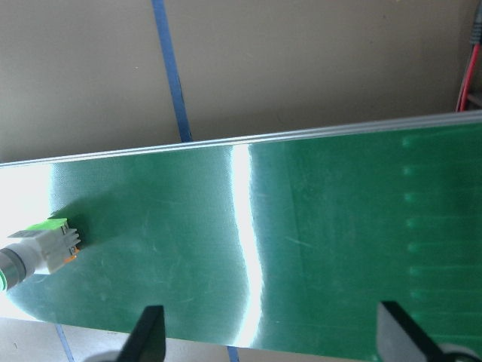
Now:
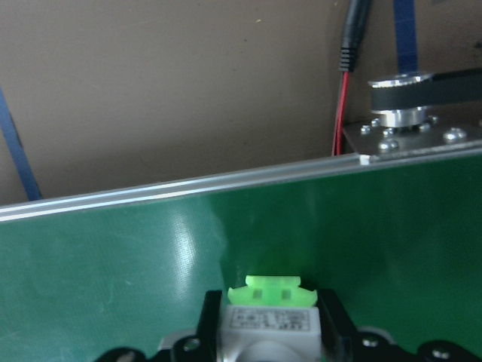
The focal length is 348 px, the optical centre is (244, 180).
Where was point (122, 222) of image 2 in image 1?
[279, 154]
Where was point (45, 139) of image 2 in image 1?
[203, 97]
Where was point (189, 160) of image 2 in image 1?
[320, 119]
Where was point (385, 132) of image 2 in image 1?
out of view
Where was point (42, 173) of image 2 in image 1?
[196, 125]
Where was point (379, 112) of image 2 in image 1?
out of view
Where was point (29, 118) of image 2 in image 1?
[193, 80]
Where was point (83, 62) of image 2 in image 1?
[243, 35]
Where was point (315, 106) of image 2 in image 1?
[441, 75]
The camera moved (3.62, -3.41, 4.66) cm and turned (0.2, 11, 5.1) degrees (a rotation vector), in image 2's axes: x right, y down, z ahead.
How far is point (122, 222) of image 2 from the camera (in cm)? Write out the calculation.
Match in image 1: (279, 154)
Lens distortion: small
With the camera's turn undone = (279, 154) rotated by (-0.2, -11, -5.1) degrees = (210, 155)
Disparity in x = 210 - 122 = 88 px
Pixels from centre = 210 - 244 = -34 px
Depth = (focal length × move right - pixels from centre × move ahead) / disparity = (348 × 3.62 - (-34) × 4.66) / 88 = (1259.76 - (-158.44)) / 88 = 1418.2 / 88 = 16.1 cm
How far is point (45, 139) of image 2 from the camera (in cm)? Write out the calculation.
Match in image 1: (203, 97)
Lens distortion: small
With the camera's turn undone = (203, 97) rotated by (-0.2, -11, -5.1) degrees = (125, 102)
Disparity in x = 125 - 45 = 80 px
Pixels from centre = 125 - 244 = -119 px
Depth = (focal length × move right - pixels from centre × move ahead) / disparity = (348 × 3.62 - (-119) × 4.66) / 80 = (1259.76 - (-554.54)) / 80 = 1814.3 / 80 = 22.7 cm
